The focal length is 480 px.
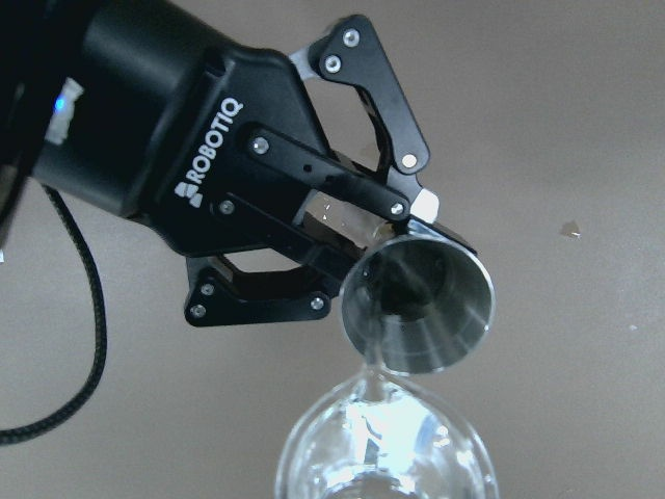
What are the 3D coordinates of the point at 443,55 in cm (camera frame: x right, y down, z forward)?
(7.5, -13.3, 33.1)

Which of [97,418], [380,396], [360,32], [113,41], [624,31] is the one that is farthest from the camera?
[97,418]

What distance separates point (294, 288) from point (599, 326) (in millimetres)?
277

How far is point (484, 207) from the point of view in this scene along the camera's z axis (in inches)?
13.94

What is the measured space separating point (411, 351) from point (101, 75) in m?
0.129

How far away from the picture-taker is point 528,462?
402 millimetres

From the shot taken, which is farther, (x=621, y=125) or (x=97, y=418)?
(x=97, y=418)

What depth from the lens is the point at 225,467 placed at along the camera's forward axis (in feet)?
1.451

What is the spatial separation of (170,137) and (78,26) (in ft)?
0.127

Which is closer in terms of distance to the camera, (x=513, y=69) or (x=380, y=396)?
(x=380, y=396)

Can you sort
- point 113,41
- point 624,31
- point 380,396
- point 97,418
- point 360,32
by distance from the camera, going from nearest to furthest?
point 113,41
point 360,32
point 380,396
point 624,31
point 97,418

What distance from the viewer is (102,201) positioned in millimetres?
159

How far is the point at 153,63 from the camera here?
0.464 ft

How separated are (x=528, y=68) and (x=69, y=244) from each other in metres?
0.383

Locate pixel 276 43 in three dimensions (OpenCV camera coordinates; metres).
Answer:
(-0.041, -0.146, 0.343)

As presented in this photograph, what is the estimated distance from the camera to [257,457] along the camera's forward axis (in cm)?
43.5

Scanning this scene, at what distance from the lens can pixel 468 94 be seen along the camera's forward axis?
1.101 ft

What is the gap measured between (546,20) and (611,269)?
0.182m

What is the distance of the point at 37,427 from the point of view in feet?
0.543

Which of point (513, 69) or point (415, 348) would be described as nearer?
point (415, 348)

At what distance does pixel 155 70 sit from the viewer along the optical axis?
0.142 meters

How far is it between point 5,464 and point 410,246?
51.2 centimetres

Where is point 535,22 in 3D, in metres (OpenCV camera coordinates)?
(0.134, -0.150, 0.319)
